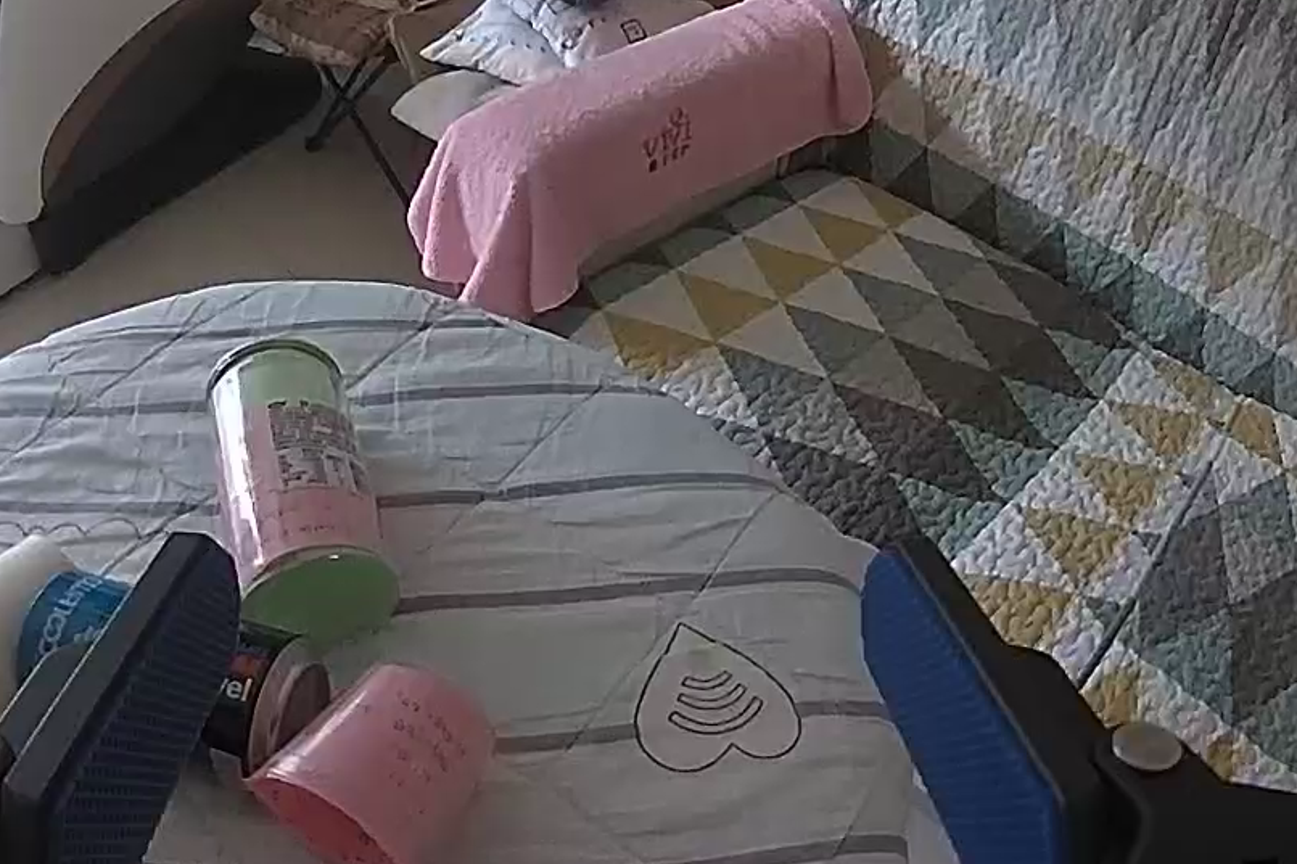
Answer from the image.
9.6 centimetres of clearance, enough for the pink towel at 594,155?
No.
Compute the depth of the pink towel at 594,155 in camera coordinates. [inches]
It's roughly 40.5 inches from the lens.
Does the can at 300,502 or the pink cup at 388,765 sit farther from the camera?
I think the can.
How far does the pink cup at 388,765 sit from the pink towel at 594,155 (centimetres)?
It's about 80.2 centimetres.
